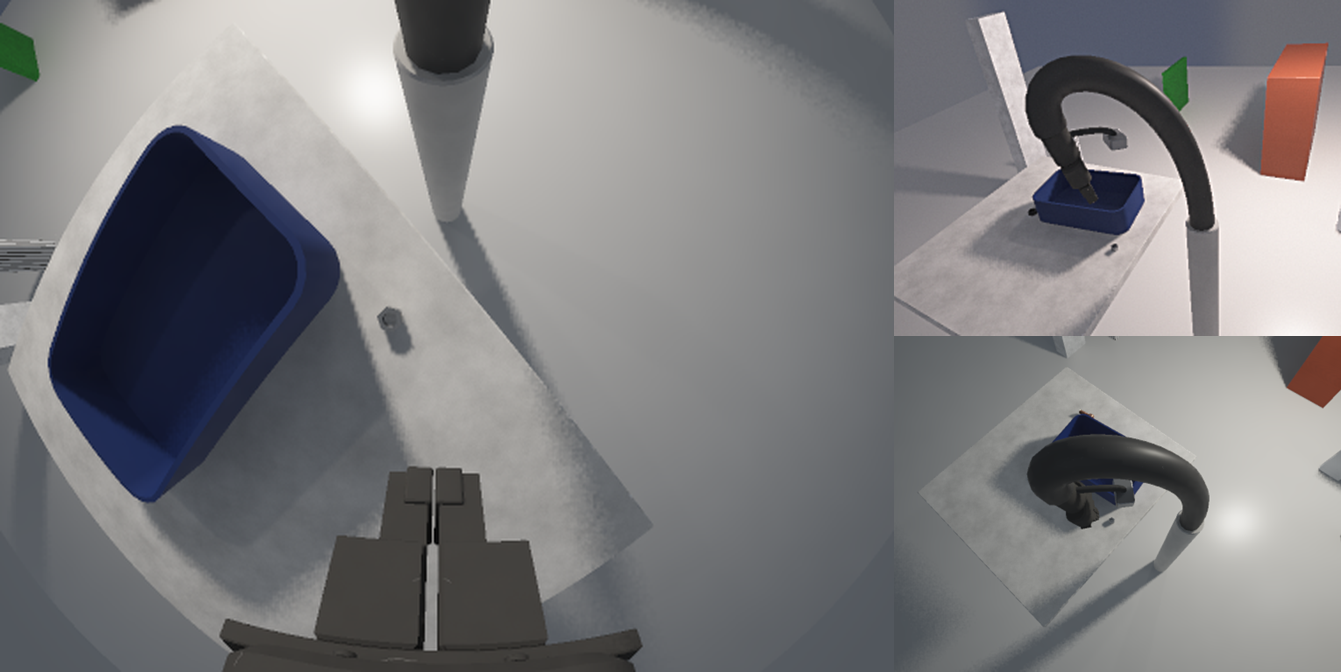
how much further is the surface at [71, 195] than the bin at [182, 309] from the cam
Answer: About 81.7 cm
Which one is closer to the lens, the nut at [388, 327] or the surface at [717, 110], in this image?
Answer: The nut at [388, 327]
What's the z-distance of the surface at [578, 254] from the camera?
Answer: About 119.6 cm
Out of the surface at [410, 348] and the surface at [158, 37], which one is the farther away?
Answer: The surface at [158, 37]
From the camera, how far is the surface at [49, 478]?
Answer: About 139.8 cm
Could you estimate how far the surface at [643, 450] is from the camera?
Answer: About 130.9 cm
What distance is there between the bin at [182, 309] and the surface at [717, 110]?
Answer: About 176.7 cm
